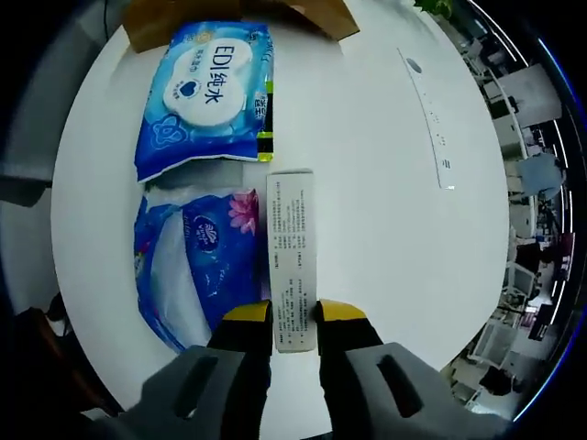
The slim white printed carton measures 27 mm across.
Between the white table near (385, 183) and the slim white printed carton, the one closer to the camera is the slim white printed carton.
